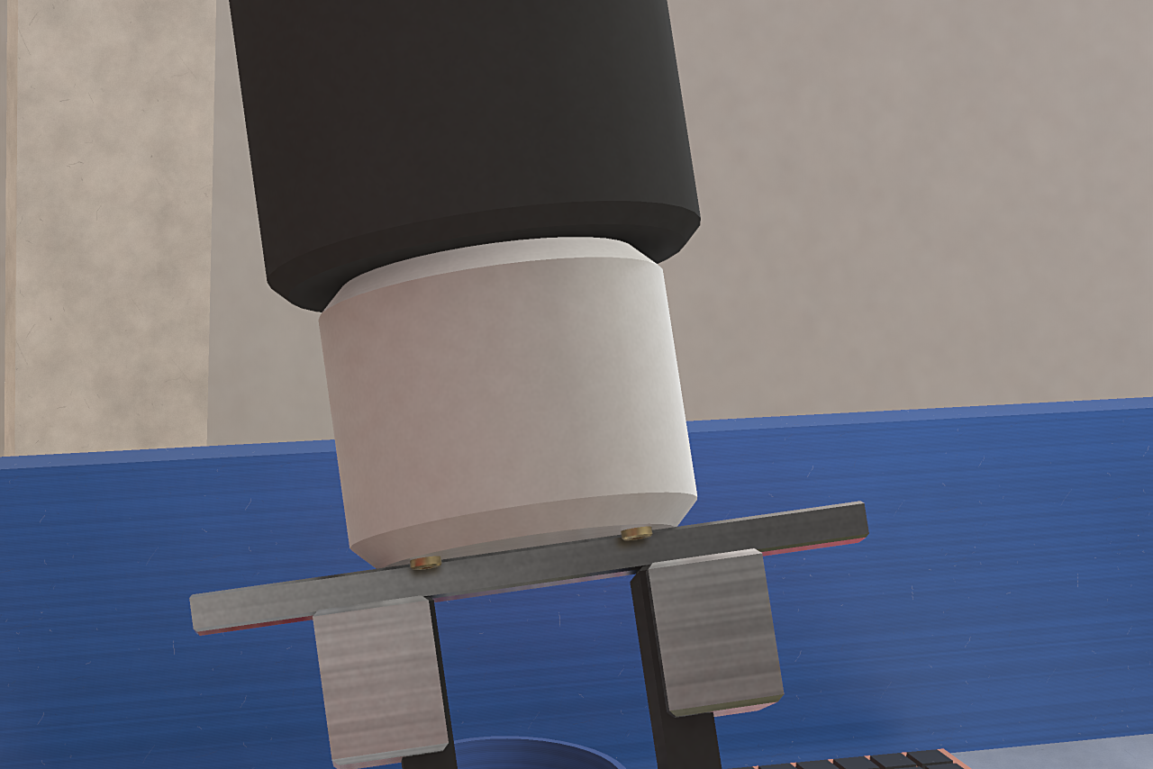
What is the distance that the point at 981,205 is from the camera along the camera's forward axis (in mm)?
3494

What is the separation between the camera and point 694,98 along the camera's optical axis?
3.683m

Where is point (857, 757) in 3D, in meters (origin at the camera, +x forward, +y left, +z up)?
(1.525, -0.130, -0.173)

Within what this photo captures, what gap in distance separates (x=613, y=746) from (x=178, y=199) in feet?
7.357

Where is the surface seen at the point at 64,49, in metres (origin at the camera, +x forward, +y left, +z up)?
(3.593, 0.559, 0.366)

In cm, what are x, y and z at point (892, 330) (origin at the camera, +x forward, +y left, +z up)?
(358.3, -34.3, 5.9)

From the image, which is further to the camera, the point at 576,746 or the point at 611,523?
the point at 576,746

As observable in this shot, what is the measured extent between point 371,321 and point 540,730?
0.998m

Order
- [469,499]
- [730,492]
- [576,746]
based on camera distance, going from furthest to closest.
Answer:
[730,492]
[576,746]
[469,499]

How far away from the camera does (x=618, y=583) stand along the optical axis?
1.499m

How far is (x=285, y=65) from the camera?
0.522m

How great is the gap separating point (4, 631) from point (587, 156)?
3.042ft

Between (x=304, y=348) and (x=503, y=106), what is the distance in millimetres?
3586

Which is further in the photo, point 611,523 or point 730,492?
point 730,492

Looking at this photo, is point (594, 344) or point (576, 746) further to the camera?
point (576, 746)

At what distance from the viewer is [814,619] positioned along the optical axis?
154.2cm

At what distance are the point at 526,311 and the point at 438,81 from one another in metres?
0.038

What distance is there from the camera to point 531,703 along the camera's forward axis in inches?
58.94

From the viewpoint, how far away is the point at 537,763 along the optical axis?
1.258 m

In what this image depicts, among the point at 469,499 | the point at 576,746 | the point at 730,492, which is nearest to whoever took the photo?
the point at 469,499

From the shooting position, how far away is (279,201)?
1.722 ft

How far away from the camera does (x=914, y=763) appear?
4.992 ft

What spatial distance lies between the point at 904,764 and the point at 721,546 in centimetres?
100.6
